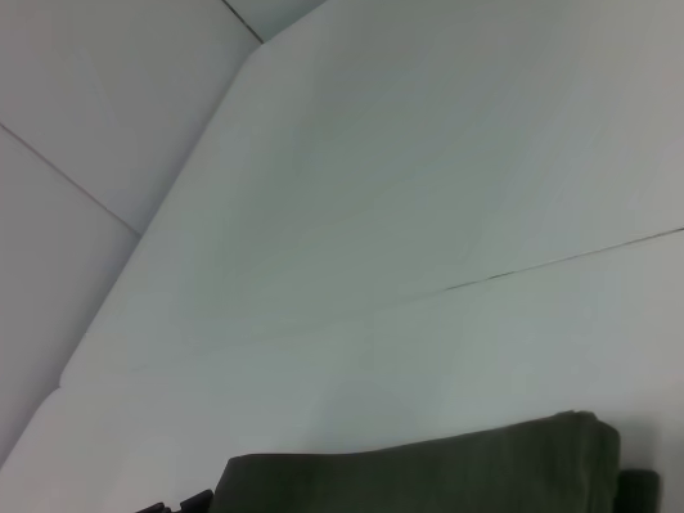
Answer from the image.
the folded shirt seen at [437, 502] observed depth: 32.9cm
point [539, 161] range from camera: 49.0cm
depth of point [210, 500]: 44.1cm
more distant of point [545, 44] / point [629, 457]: point [545, 44]
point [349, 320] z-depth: 52.5cm
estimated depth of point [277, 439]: 49.3cm
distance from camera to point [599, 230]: 41.3cm
